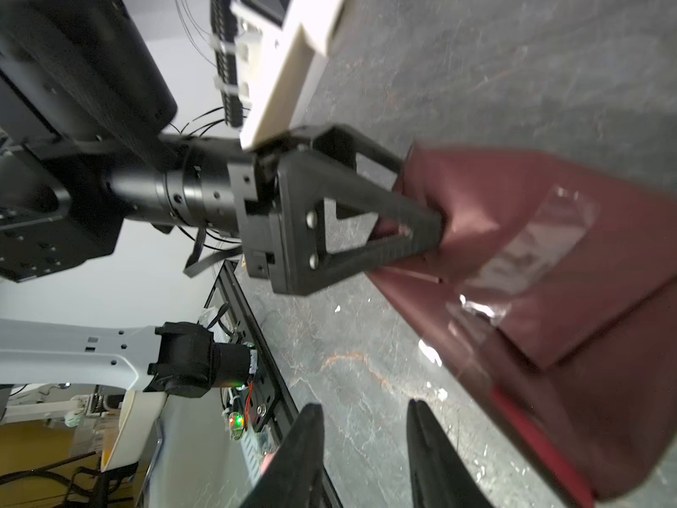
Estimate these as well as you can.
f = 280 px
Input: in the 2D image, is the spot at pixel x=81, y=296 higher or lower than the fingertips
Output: higher
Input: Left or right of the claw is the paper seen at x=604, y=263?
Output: right
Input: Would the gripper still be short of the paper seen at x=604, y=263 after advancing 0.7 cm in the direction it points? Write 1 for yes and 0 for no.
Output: 1
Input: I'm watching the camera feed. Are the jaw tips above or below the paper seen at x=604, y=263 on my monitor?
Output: below
